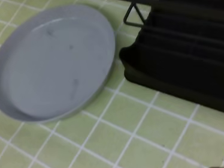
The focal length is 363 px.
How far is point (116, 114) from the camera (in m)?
0.422
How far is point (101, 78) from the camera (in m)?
0.452
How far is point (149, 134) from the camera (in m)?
0.394
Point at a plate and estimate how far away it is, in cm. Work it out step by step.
Position in the image: (55, 61)
Endpoints: (4, 113), (102, 15)
Size in pixels = sqrt((102 - 4)**2 + (113 - 15)**2) = 139 px
Actual size ~ 18.6 cm
Depth = focal length * actual size / size in pixels = 363 * 18.6 / 139 = 48.6 cm
